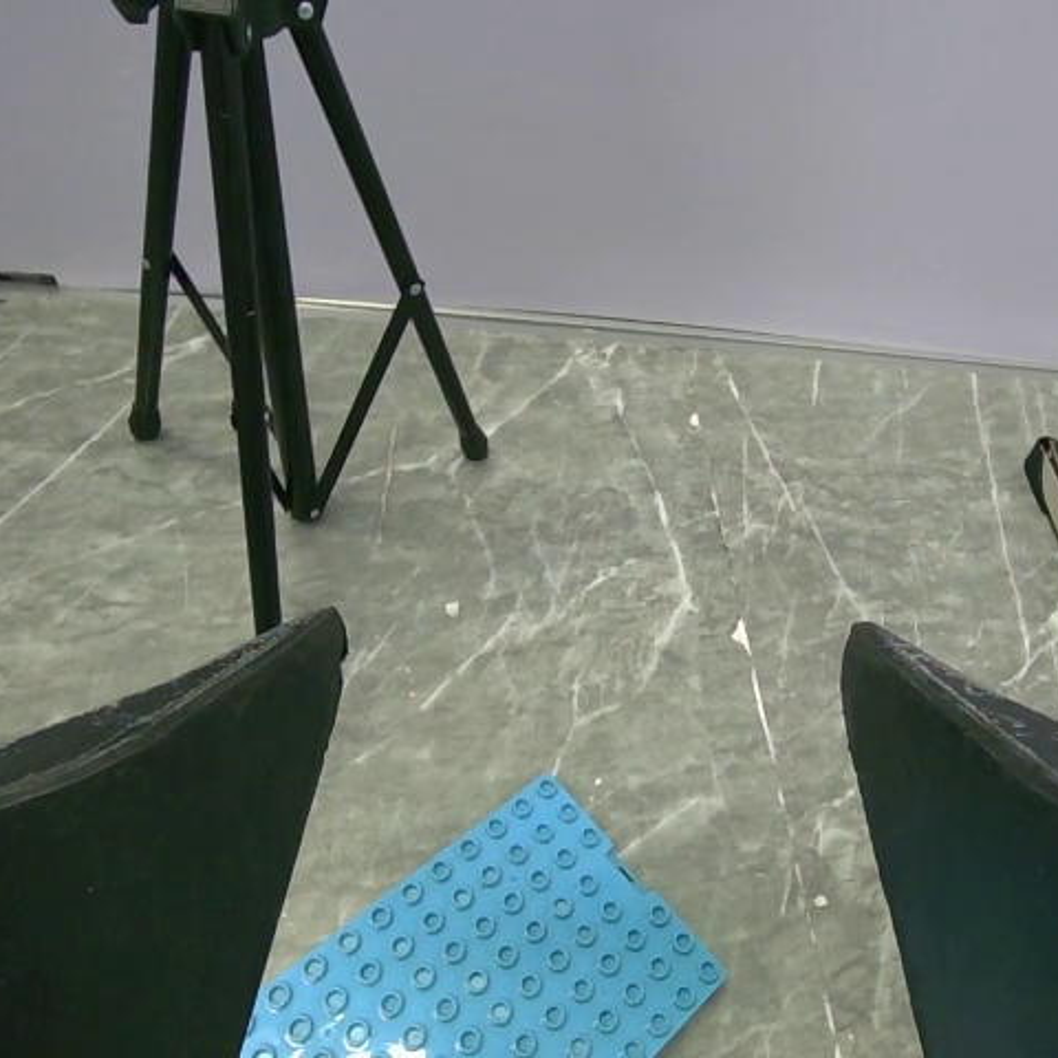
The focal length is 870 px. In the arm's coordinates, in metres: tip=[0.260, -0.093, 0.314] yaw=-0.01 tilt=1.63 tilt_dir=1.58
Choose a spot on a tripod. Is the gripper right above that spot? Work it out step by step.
Tripod: pixel (223, 31)
Going straight down, the gripper lands at: (471, 1033)
Error right in the picture ≈ -0.140 m
Error up in the picture ≈ 0.240 m
Picture right, in the arm's axes = (cos(yaw), sin(yaw)) = (cos(-0.01), sin(-0.01)) = (1.000, -0.010)
Picture up, in the arm's axes = (-sin(yaw), cos(yaw)) = (0.010, 1.000)
Move = error right × picture right + error up × picture up = -0.140 × (1.000, -0.010) + 0.240 × (0.010, 1.000) = (-0.138, 0.241) m
Goal = tip + move = (0.260, -0.093) + (-0.138, 0.241) = (0.122, 0.148) m
Distance to move = √((-0.138)² + 0.241²) = 0.278 m
Lined up (within 0.02 m)? 0.278 ≥ 0.02, so no
